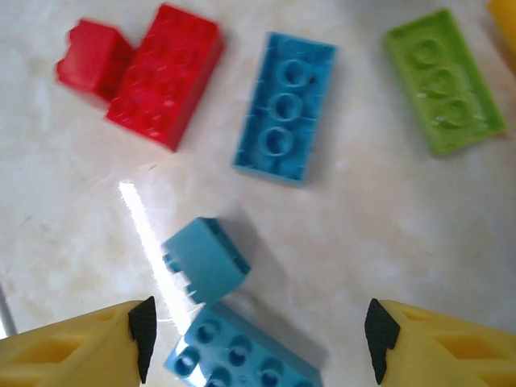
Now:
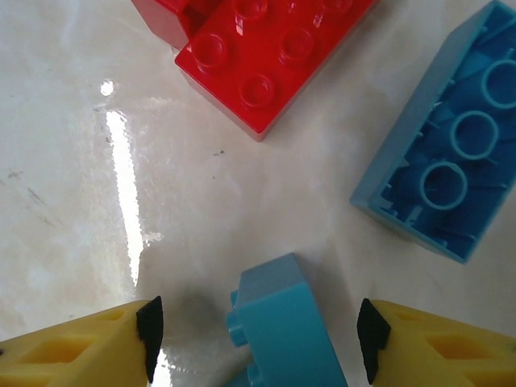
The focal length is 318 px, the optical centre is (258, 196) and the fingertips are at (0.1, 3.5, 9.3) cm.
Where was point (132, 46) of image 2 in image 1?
[85, 119]
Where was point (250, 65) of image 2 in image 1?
[146, 107]
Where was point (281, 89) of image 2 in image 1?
[168, 115]
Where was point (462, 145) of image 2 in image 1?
[282, 115]
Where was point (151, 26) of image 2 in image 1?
[90, 104]
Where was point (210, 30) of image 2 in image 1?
[119, 95]
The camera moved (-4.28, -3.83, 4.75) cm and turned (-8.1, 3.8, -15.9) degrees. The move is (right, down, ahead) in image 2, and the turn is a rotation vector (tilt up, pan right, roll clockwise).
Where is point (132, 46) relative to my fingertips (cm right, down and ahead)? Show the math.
Match in image 1: (85, 119)
Lens distortion: small
With the camera's turn undone = (85, 119) rotated by (8.1, -3.8, 15.9) degrees = (83, 13)
Shift in x = 83 - 132 = -49 px
Pixels from centre = 83 - 258 = -175 px
Depth = (focal length * move right - pixels from centre * move ahead) / shift = (318 * (-4.28) - (-175) * 4.75) / (-49) = (-1361.04 - (-831.25)) / (-49) = -529.79 / (-49) = 10.8 cm
Right of the camera = (x - centre x) * depth / focal length = (132 - 258) * 10.8 / 318 = -4.3 cm
Down from the camera = (y - centre y) * depth / focal length = (46 - 196) * 10.8 / 318 = -5.1 cm
From the fingertips = (right, down, depth) - fingertips = (-4.3, -5.1, 10.8) - (0.1, 3.5, 9.3) = (-4.4, -8.6, 1.5) cm
Is that point where the fingertips would close? no
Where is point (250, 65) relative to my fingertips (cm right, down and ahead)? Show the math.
Match in image 1: (146, 107)
Lens distortion: small
With the camera's turn undone = (146, 107) rotated by (8.1, -3.8, 15.9) degrees = (152, 20)
Shift in x = 152 - 250 = -98 px
Pixels from centre = 152 - 258 = -106 px
Depth = (focal length * move right - pixels from centre * move ahead) / shift = (318 * (-4.28) - (-106) * 4.75) / (-98) = (-1361.04 - (-503.5)) / (-98) = -857.54 / (-98) = 8.8 cm
Right of the camera = (x - centre x) * depth / focal length = (250 - 258) * 8.8 / 318 = -0.2 cm
Down from the camera = (y - centre y) * depth / focal length = (65 - 196) * 8.8 / 318 = -3.6 cm
From the fingertips = (right, down, depth) - fingertips = (-0.2, -3.6, 8.8) - (0.1, 3.5, 9.3) = (-0.3, -7.1, -0.5) cm
Is that point where the fingertips would close? no
